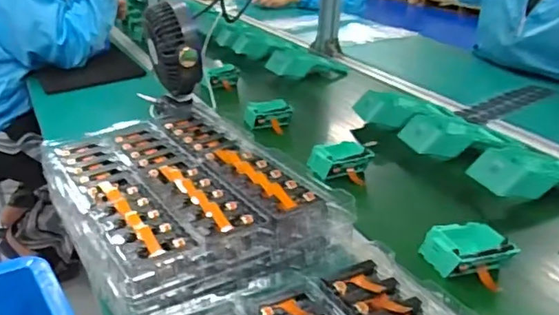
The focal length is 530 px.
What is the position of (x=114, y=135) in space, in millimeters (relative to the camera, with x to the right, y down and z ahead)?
(-256, -35, 809)

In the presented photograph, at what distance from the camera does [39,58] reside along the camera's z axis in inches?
54.27

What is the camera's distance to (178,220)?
0.585 meters

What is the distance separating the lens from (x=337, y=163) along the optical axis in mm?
856

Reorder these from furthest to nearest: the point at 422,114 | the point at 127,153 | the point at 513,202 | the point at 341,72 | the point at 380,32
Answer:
1. the point at 380,32
2. the point at 341,72
3. the point at 422,114
4. the point at 513,202
5. the point at 127,153

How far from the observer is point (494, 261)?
651mm

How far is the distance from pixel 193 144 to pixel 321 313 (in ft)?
1.146

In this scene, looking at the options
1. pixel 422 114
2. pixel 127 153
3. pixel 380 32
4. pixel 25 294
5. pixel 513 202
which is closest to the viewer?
pixel 25 294

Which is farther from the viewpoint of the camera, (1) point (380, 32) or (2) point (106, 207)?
(1) point (380, 32)

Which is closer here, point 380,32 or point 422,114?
point 422,114

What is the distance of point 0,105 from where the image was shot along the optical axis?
1.340 m

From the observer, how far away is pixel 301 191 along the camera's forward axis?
642 millimetres

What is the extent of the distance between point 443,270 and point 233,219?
251 millimetres

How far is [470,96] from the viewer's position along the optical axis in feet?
5.157

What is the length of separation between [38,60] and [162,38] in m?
0.654

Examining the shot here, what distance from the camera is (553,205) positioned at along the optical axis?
0.840m

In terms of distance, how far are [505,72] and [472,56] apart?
103 mm

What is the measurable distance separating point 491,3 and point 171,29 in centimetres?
94.9

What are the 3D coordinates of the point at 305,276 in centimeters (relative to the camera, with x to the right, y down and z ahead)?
(2.7, 12.7, 57.8)

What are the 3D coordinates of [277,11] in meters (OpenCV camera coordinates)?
(-0.018, -0.585, 2.257)

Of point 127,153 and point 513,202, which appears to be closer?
point 127,153

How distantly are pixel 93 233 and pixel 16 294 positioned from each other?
0.107m

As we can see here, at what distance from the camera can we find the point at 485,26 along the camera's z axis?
1531mm
